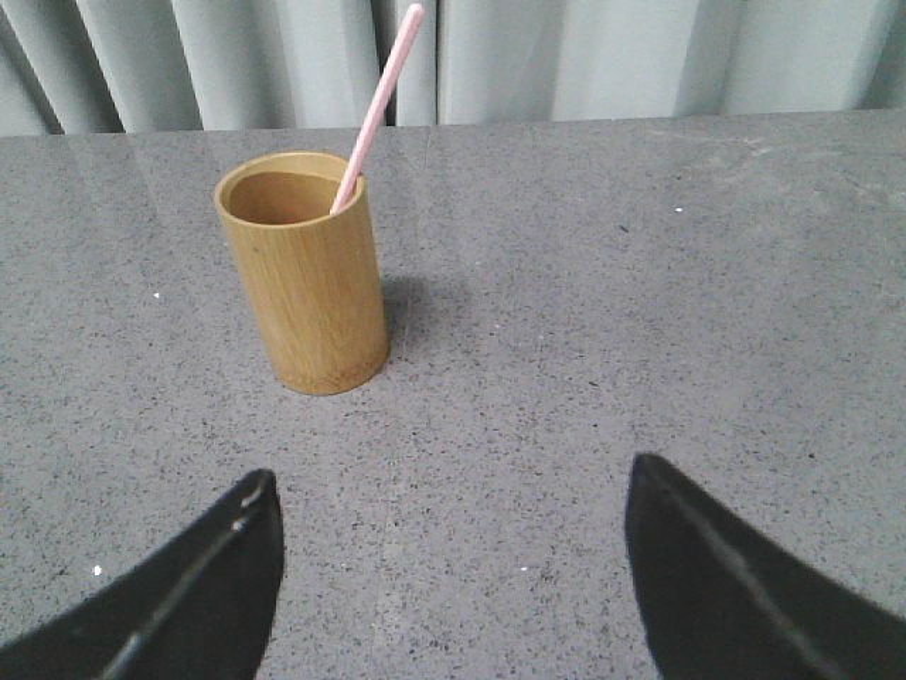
> Along the approach axis only, how far from the fingertips to the tall tan bamboo cup? Reply in plain English.
The fingertips would draw level with the tall tan bamboo cup after a forward move of 0.26 m.
> Align with the tall tan bamboo cup: left or right? Reply in plain English.
Measured against the claw, the tall tan bamboo cup lies left.
